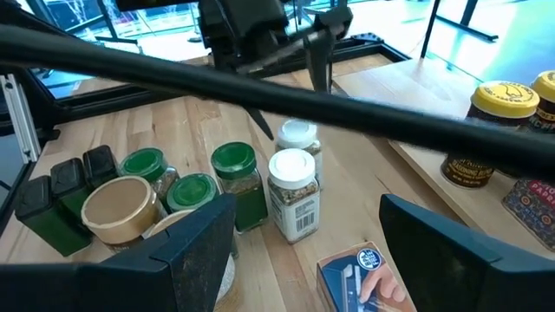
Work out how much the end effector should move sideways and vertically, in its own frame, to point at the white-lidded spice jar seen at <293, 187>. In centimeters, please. To line the gripper up with the white-lidded spice jar seen at <293, 187> in its own frame, it should move 0.1 cm left and 5.9 cm down.
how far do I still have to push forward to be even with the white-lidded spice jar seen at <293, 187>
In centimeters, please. The white-lidded spice jar seen at <293, 187> is 13.3 cm ahead.
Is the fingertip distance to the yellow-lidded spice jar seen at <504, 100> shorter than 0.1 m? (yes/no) No
